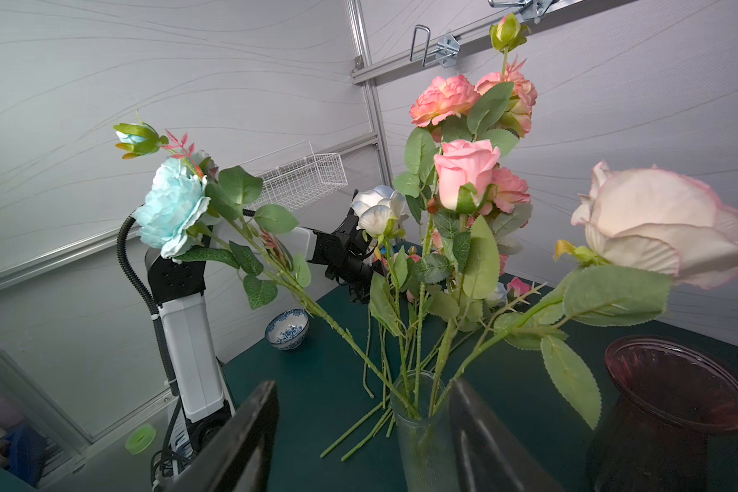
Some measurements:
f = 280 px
fingertip plane to the vase located at (681,398):
12.8 cm
gripper line to the vase located at (681,398), vertical (wrist cam):
17.8 cm down
the vase located at (681,398) offset from gripper (L/R):
33.7 cm right
